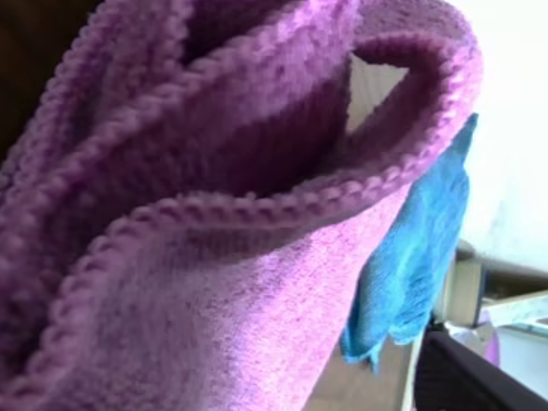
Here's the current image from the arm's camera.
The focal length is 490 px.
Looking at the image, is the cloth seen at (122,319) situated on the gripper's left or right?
left

